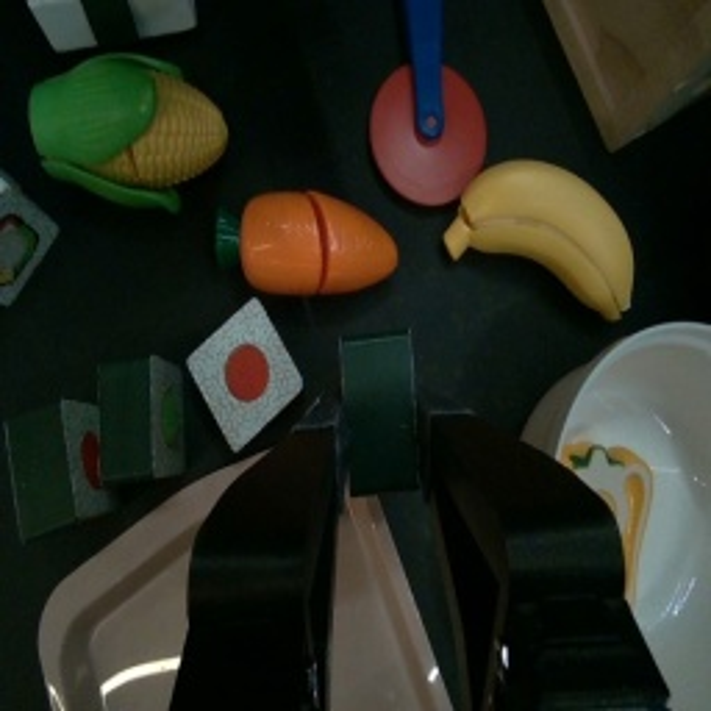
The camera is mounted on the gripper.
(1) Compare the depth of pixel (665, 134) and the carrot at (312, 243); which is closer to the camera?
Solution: The carrot at (312, 243).
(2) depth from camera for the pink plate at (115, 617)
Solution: 17.7 centimetres.
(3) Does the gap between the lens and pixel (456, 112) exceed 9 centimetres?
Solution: Yes.
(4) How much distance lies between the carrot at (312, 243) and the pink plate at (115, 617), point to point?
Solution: 14.0 centimetres.
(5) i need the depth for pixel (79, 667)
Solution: 17.2 centimetres.
